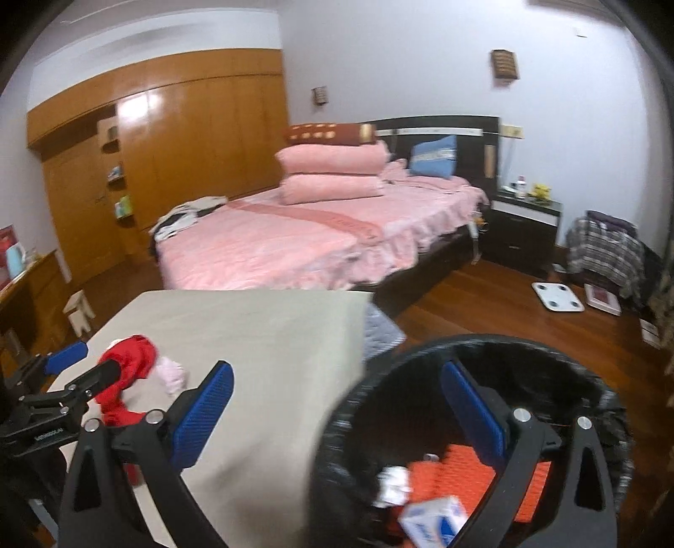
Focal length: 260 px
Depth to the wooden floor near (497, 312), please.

1.1m.

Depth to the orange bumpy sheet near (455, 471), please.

0.2m.

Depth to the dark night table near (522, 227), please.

1.3m.

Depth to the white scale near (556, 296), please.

1.1m.

